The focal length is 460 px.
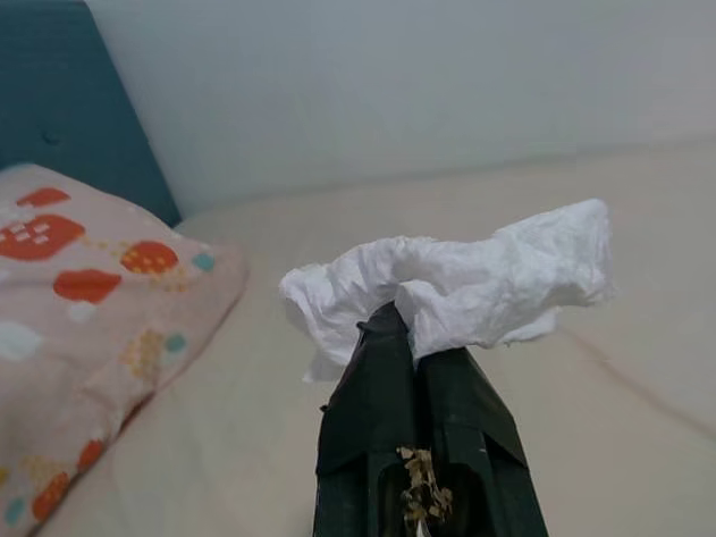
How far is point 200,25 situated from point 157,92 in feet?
0.539

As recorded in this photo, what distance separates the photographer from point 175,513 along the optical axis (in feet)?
1.226

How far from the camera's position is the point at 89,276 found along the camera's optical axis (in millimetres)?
504

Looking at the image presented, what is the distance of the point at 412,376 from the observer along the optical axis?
0.074 m

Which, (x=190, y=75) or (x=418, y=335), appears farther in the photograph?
(x=190, y=75)

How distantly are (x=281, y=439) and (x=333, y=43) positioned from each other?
681mm

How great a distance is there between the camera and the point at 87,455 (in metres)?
0.437

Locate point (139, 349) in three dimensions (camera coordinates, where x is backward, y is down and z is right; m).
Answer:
(-0.498, 0.087, -0.236)

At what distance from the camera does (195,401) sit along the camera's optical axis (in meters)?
0.488

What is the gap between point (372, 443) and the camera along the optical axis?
0.063 meters

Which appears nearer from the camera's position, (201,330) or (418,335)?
(418,335)

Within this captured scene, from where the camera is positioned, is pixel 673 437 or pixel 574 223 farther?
pixel 673 437

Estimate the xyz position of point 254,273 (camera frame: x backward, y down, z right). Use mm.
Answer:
(-708, 7, -158)

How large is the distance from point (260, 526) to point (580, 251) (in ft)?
1.112

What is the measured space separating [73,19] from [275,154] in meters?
0.423

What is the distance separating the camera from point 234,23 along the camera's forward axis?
2.710 ft

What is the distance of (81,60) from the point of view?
0.834 meters
